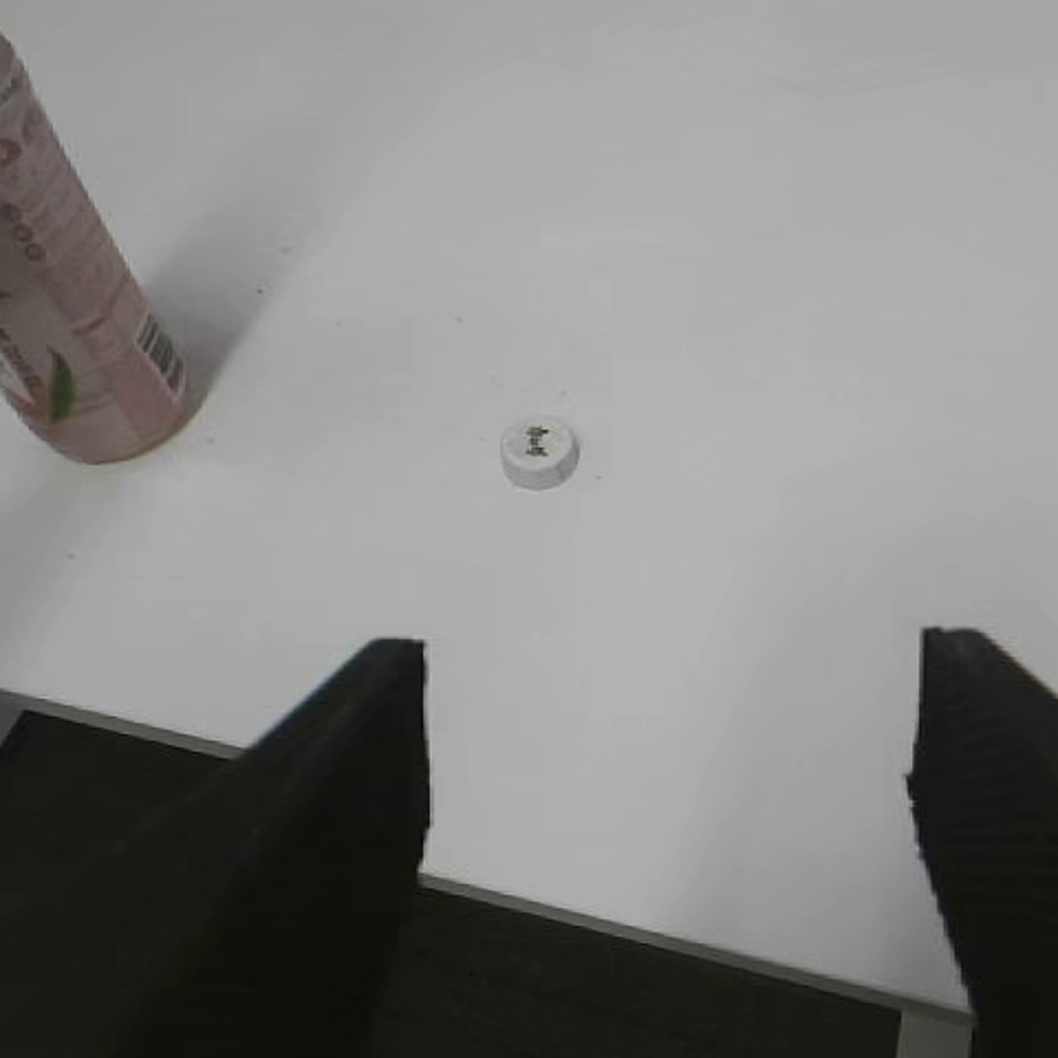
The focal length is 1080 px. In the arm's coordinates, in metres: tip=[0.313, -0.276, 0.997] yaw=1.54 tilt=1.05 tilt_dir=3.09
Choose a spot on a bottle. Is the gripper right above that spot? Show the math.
Bottle: pixel (80, 358)
Going straight down, the gripper lands at: (642, 1051)
Offset right in the picture: about -0.198 m
Offset up in the picture: about 0.215 m
Picture right, in the arm's axes = (cos(yaw), sin(yaw)) = (cos(1.54), sin(1.54)) = (0.031, 1.000)
Picture up, in the arm's axes = (-sin(yaw), cos(yaw)) = (-1.000, 0.031)
Move = offset right * picture right + offset up * picture up = -0.198 * (0.031, 1.000) + 0.215 * (-1.000, 0.031) = (-0.221, -0.191) m
Target = tip + move = (0.313, -0.276) + (-0.221, -0.191) = (0.092, -0.467) m
Length of the move = sqrt((-0.221)^2 + (-0.191)^2) = 0.292 m
Lined up (within 0.02 m)? 0.292 >= 0.02, so no
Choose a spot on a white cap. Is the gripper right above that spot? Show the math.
White cap: pixel (536, 446)
Going straight down, the gripper lands at: (642, 1051)
Offset right in the picture: about -0.041 m
Offset up in the picture: about 0.210 m
Picture right, in the arm's axes = (cos(yaw), sin(yaw)) = (cos(1.54), sin(1.54)) = (0.031, 1.000)
Picture up, in the arm's axes = (-sin(yaw), cos(yaw)) = (-1.000, 0.031)
Move = offset right * picture right + offset up * picture up = -0.041 * (0.031, 1.000) + 0.210 * (-1.000, 0.031) = (-0.211, -0.034) m
Target = tip + move = (0.313, -0.276) + (-0.211, -0.034) = (0.102, -0.310) m
Length of the move = sqrt((-0.211)^2 + (-0.034)^2) = 0.214 m
Lined up (within 0.02 m)? 0.214 >= 0.02, so no
